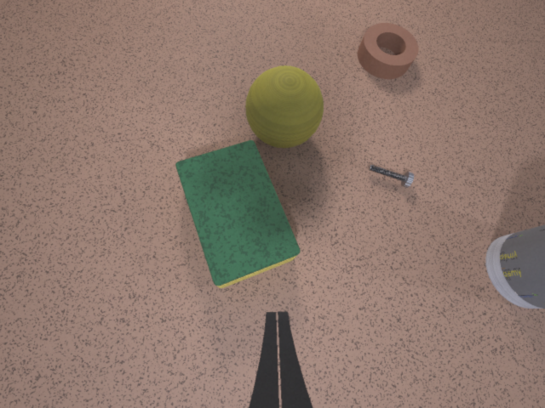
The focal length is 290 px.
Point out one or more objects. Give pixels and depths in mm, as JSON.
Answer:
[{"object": "sponge", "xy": [236, 213], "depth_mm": 212}, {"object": "bolt", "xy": [403, 178], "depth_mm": 262}, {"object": "ball", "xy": [284, 106], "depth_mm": 215}]

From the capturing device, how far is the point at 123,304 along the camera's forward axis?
216mm

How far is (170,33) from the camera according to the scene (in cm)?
30.8

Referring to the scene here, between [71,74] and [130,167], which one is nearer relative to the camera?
[130,167]

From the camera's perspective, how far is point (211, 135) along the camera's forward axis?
271mm

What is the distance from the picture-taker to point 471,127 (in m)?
0.300

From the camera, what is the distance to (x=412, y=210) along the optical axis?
0.861 ft

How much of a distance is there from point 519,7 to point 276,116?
398 mm

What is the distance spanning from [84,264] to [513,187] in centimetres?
39.0

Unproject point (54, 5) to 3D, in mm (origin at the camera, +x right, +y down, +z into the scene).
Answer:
(-232, -212, 307)

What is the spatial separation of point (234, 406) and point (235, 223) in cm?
12.8

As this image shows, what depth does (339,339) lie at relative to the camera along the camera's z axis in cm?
22.1

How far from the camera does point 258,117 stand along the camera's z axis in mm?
226

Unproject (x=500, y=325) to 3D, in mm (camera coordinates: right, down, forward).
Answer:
(186, 100, 235)

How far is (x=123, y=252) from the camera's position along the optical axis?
22.9 centimetres

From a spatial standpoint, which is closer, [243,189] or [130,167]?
[243,189]

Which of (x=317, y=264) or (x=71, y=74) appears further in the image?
(x=71, y=74)

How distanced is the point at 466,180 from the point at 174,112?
0.289 m
